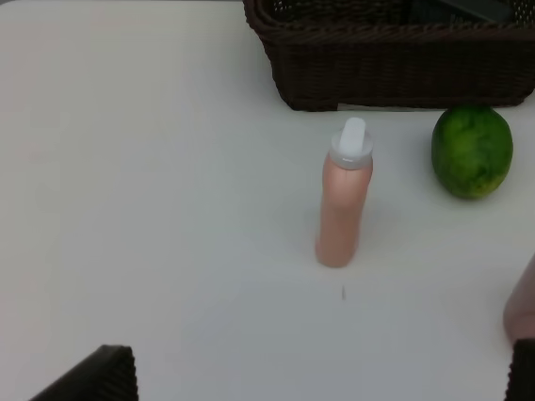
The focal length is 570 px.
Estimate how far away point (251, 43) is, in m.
0.569
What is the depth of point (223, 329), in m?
0.390
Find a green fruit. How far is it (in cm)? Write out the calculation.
Pixel: (472, 139)
Opposite edges: (472, 105), (472, 198)
Size in the image = 198 - 105 = 93 px
True size ≈ 7.2 cm
Depth = focal length * true size / size in the image = 570 * 7.2 / 93 = 44.1 cm
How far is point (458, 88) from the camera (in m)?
0.511
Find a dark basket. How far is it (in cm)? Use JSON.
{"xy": [340, 47], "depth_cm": 45.6}
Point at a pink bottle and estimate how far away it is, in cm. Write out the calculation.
Pixel: (348, 163)
Opposite edges: (323, 188), (365, 196)
Size in the image = sqrt((365 - 323)^2 + (196 - 188)^2) = 43 px
True size ≈ 2.8 cm
Depth = focal length * true size / size in the image = 570 * 2.8 / 43 = 37.1 cm
